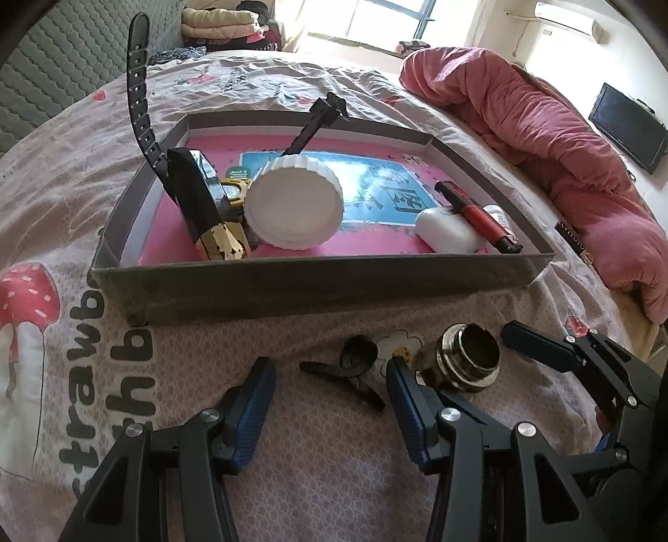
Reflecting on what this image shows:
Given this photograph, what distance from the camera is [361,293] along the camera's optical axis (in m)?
0.127

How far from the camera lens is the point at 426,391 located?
8.9 centimetres

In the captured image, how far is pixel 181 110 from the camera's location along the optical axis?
11.29 inches

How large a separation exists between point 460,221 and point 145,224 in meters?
0.204

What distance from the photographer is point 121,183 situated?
0.163 meters

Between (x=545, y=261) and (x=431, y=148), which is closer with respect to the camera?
(x=545, y=261)

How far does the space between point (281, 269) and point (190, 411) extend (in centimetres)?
6.8

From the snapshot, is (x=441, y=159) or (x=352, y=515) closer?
(x=352, y=515)

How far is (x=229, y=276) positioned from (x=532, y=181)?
0.772m

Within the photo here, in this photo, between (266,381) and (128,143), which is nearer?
(266,381)

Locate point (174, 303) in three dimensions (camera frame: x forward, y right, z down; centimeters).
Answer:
(9.8, -6.7, 1.2)

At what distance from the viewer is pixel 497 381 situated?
12.9 cm

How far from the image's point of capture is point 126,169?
0.175 metres

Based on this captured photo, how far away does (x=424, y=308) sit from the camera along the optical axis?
14.7 cm

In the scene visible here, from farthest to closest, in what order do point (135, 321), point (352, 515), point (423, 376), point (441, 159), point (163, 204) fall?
1. point (441, 159)
2. point (163, 204)
3. point (423, 376)
4. point (135, 321)
5. point (352, 515)

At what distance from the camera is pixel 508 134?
1.782 ft

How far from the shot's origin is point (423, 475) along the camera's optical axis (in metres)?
0.086

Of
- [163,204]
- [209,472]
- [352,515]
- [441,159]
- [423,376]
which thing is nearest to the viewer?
[209,472]

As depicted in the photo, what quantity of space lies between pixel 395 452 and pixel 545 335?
4.75 inches

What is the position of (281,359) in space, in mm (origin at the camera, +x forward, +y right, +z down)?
(112, -23, 39)

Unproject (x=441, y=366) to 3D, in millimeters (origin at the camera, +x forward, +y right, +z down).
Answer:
(112, 51, 43)

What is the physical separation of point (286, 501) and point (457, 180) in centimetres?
32.2

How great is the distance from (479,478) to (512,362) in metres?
0.126
